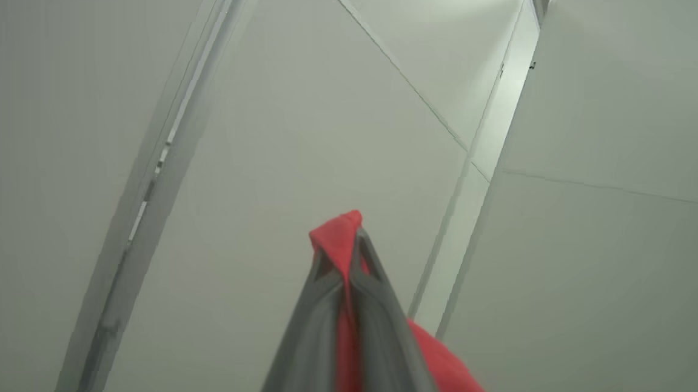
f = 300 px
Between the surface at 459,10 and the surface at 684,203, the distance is 0.795 m.
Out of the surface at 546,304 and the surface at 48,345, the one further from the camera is the surface at 546,304.
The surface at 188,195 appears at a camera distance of 0.528 m.
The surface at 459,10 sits 0.936 m from the camera.
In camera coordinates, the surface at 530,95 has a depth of 0.904 m.
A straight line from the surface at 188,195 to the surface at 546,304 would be 0.894 m long.
